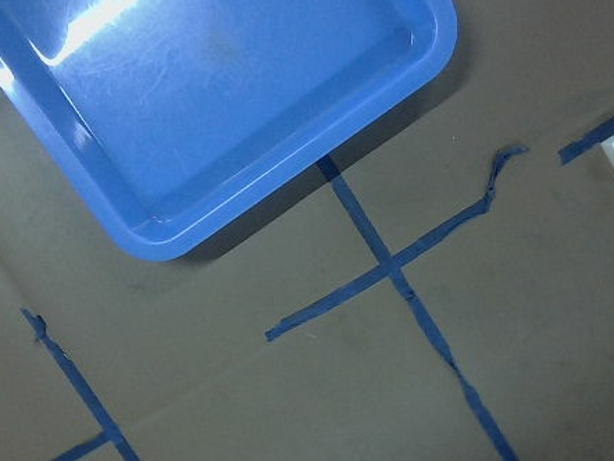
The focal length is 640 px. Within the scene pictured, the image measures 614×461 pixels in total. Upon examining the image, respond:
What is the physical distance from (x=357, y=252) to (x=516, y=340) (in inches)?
5.06

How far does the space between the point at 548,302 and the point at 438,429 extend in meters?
0.121

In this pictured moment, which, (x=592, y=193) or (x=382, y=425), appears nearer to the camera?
(x=592, y=193)

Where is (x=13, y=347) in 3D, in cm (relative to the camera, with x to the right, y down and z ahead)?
(-21.7, 8.7, 47.8)

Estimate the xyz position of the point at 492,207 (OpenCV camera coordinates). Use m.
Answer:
(0.127, -0.016, 0.438)

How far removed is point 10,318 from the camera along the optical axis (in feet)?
1.560

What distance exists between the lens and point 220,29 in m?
0.442

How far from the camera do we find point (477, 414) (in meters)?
0.454

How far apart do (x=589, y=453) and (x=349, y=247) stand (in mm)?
229

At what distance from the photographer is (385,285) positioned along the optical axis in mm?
450

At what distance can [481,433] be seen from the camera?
0.455 m

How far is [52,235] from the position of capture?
1.530 ft

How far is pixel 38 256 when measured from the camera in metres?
0.469

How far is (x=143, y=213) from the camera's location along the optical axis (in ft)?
1.489

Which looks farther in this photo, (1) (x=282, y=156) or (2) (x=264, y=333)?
(2) (x=264, y=333)

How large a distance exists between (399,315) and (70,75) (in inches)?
11.14

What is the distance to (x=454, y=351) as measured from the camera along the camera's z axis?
1.478ft

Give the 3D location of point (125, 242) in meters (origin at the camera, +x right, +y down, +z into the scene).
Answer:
(-0.120, 0.008, 0.430)

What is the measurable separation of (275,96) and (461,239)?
0.528ft

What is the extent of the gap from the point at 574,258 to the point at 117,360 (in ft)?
1.096

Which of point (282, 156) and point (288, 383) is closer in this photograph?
point (282, 156)
